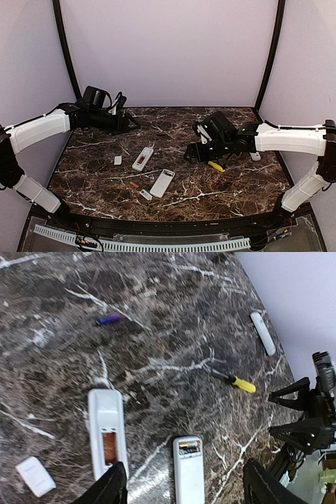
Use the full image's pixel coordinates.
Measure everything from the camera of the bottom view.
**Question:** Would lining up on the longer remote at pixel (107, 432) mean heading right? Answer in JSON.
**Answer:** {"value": false}

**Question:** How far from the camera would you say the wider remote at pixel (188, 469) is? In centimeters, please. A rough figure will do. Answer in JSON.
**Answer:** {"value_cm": 30}

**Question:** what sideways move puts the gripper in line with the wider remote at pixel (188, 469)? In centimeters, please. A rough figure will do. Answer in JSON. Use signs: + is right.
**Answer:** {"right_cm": 1}

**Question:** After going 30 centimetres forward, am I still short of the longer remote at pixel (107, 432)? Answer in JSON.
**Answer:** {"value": false}

